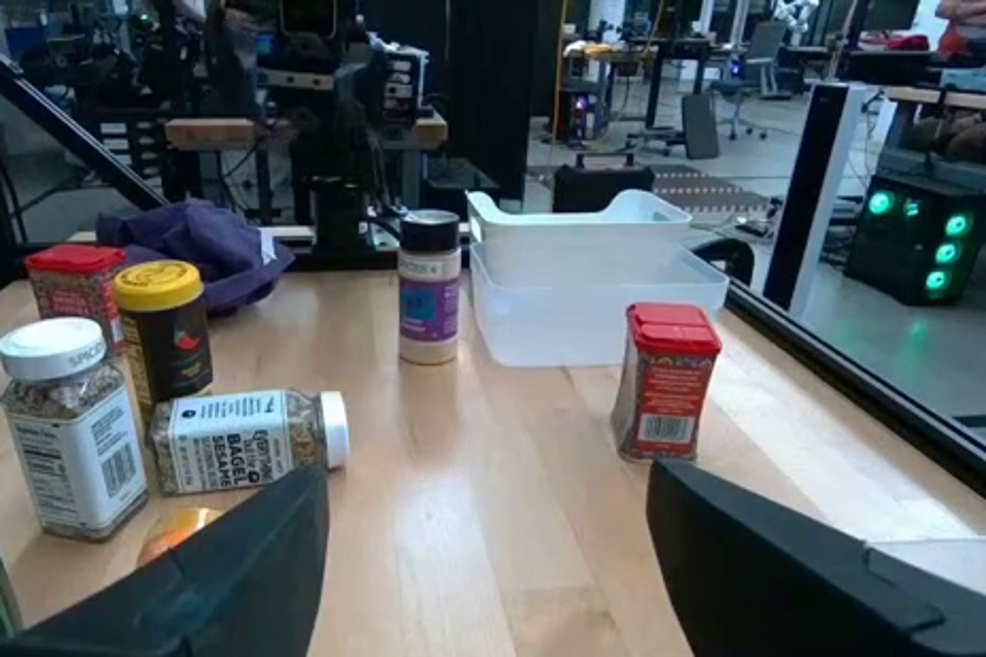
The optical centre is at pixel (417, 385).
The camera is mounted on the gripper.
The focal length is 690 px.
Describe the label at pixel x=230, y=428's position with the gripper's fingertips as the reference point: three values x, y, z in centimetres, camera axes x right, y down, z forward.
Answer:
[-11.4, 1.0, 27.0]
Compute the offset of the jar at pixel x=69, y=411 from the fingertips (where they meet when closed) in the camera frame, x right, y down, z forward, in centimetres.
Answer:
[-17.7, -0.2, 21.7]
